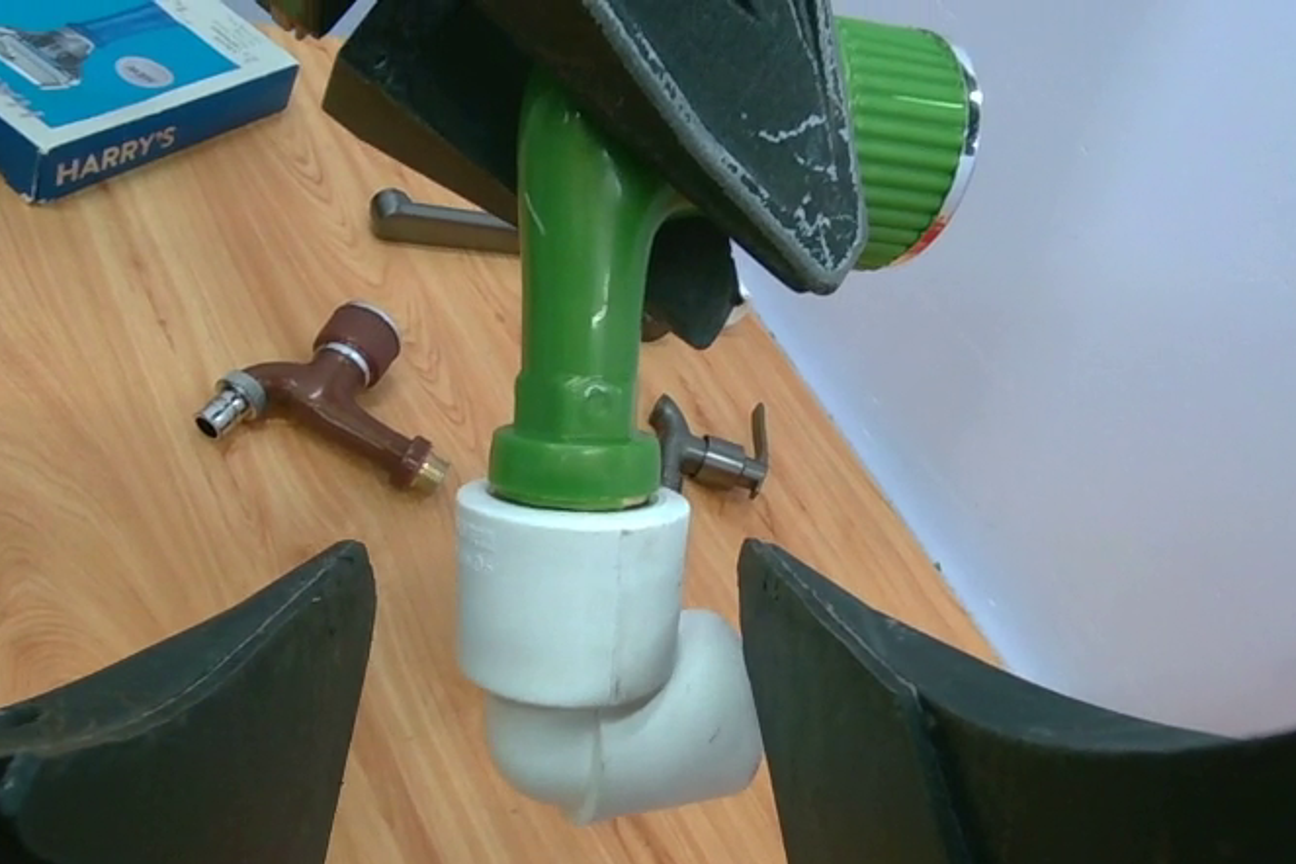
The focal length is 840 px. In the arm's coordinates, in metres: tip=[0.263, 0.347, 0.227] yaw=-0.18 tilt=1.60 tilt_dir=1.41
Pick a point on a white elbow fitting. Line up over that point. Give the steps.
White elbow fitting: pixel (606, 669)
Where the gripper would land: (526, 565)
Offset right in the image ≈ 0.002 m
Offset up in the image ≈ -0.029 m
Image right, in the arm's axes = (cos(yaw), sin(yaw)) = (cos(-0.18), sin(-0.18)) = (0.984, -0.179)
Image up, in the arm's axes = (-sin(yaw), cos(yaw)) = (0.179, 0.984)
Move = offset right × image right + offset up × image up = 0.002 × (0.984, -0.179) + (-0.029) × (0.179, 0.984) = (-0.003, -0.029) m
New position = tip + move = (0.263, 0.347) + (-0.003, -0.029) = (0.260, 0.318) m
Length of the move = √((-0.003)² + (-0.029)²) = 0.029 m
Already lined up (within 0.02 m)? 0.029 ≥ 0.02, so no
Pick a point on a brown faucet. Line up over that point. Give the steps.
Brown faucet: pixel (307, 391)
Where the gripper would land: (526, 565)
Offset right in the image ≈ -0.029 m
Offset up in the image ≈ 0.198 m
Image right, in the arm's axes = (cos(yaw), sin(yaw)) = (cos(-0.18), sin(-0.18)) = (0.984, -0.179)
Image up, in the arm's axes = (-sin(yaw), cos(yaw)) = (0.179, 0.984)
Move = offset right × image right + offset up × image up = -0.029 × (0.984, -0.179) + 0.198 × (0.179, 0.984) = (0.007, 0.200) m
New position = tip + move = (0.263, 0.347) + (0.007, 0.200) = (0.270, 0.547) m
Length of the move = √(0.007² + 0.200²) = 0.200 m
Already lined up (within 0.02 m)? 0.200 ≥ 0.02, so no
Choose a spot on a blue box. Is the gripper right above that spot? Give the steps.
Blue box: pixel (77, 86)
Where the gripper would land: (526, 565)
Offset right in the image ≈ -0.179 m
Offset up in the image ≈ 0.331 m
Image right, in the arm's axes = (cos(yaw), sin(yaw)) = (cos(-0.18), sin(-0.18)) = (0.984, -0.179)
Image up, in the arm's axes = (-sin(yaw), cos(yaw)) = (0.179, 0.984)
Move = offset right × image right + offset up × image up = -0.179 × (0.984, -0.179) + 0.331 × (0.179, 0.984) = (-0.117, 0.358) m
New position = tip + move = (0.263, 0.347) + (-0.117, 0.358) = (0.146, 0.705) m
Length of the move = √((-0.117)² + 0.358²) = 0.377 m
Lined up (within 0.02 m)? 0.377 ≥ 0.02, so no
